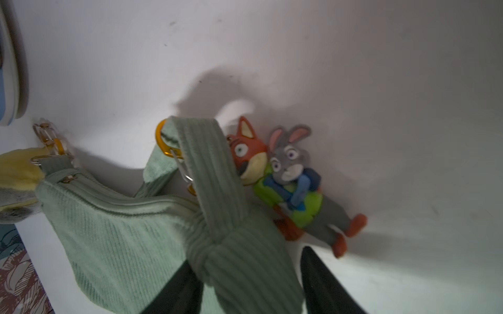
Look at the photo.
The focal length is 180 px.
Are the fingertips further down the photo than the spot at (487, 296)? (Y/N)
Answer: N
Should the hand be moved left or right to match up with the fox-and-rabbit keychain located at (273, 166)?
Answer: right
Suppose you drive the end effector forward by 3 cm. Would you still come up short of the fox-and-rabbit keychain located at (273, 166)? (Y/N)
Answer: N
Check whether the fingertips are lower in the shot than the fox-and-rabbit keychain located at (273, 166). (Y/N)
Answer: Y
